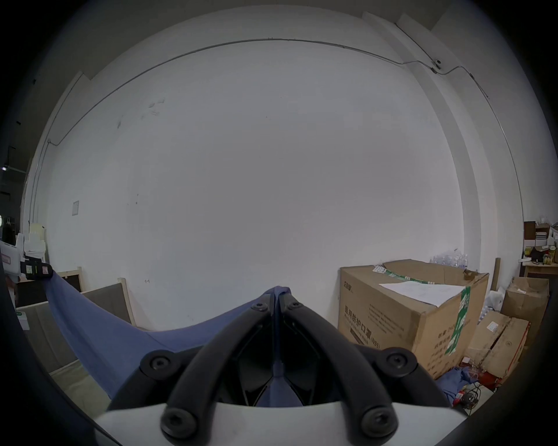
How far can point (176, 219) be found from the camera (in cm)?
87.9

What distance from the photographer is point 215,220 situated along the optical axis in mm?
879

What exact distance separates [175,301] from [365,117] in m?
1.788

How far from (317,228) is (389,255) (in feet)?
1.647

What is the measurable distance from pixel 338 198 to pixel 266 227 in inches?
17.13

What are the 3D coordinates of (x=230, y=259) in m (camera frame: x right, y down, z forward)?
(-0.267, 0.198, 0.867)

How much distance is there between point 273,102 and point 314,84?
1.228ft

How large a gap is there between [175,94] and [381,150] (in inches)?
66.13

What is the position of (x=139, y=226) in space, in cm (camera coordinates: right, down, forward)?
(-96.8, 2.2, 87.5)

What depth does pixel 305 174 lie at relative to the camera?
35.15 inches

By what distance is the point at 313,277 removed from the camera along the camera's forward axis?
0.864 metres

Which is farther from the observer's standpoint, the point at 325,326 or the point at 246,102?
the point at 246,102

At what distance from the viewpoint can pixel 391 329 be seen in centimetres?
36.0

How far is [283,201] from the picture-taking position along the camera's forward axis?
88.5cm

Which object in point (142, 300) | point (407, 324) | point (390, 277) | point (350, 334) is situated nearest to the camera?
point (407, 324)

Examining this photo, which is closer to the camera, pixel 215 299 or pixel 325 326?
pixel 325 326

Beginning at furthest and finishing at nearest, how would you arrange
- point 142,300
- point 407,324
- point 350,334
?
point 142,300 → point 350,334 → point 407,324

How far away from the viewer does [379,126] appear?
91.0cm

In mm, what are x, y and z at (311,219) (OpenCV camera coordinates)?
(176, -23, 880)

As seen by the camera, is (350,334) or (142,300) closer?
(350,334)

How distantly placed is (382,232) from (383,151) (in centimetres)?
54.4

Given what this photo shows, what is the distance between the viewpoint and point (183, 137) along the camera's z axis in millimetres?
910

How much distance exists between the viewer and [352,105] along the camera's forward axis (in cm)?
91.8
